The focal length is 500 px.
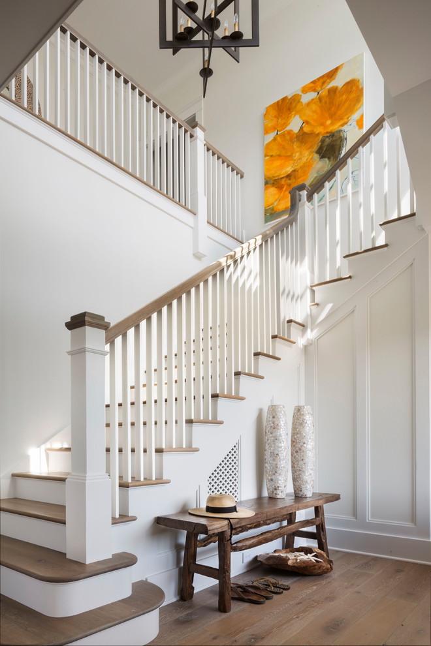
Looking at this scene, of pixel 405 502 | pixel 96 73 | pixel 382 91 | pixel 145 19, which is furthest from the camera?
pixel 145 19

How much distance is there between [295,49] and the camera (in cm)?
562

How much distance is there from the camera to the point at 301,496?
323cm

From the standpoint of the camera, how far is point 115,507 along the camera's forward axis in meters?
2.29

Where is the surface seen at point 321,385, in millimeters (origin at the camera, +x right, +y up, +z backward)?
(820, -482, -3881)

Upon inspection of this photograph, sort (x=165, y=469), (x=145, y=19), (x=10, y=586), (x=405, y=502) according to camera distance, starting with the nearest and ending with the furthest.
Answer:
(x=10, y=586) < (x=165, y=469) < (x=405, y=502) < (x=145, y=19)

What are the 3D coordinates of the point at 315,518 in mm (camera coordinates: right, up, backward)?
(647, -1263, -3244)

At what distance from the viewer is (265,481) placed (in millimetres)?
3316

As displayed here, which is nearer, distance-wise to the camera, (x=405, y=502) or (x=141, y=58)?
(x=405, y=502)

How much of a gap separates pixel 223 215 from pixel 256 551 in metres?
3.67

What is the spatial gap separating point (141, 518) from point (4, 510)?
0.75 metres

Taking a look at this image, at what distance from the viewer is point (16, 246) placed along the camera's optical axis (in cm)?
336

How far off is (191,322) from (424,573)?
2.01 meters

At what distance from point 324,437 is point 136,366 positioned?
189 cm

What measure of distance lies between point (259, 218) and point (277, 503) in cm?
370

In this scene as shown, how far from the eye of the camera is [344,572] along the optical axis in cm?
298

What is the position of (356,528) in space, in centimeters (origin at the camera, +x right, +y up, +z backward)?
(98, -143, -349)

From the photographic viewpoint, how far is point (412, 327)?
3.45m

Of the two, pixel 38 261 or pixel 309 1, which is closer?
pixel 38 261

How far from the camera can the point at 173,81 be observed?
23.1 feet

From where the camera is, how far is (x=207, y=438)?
288 cm

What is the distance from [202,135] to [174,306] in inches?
119
